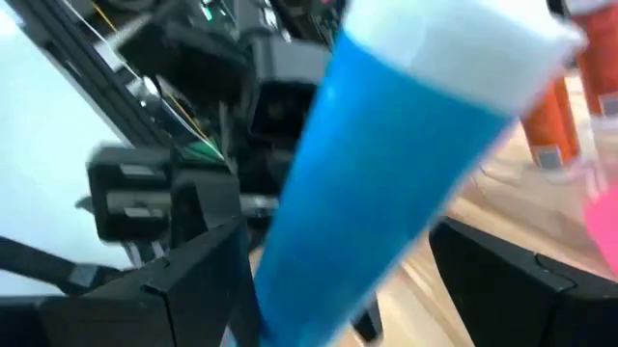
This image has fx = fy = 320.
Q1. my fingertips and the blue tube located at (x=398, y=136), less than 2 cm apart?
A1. Nope.

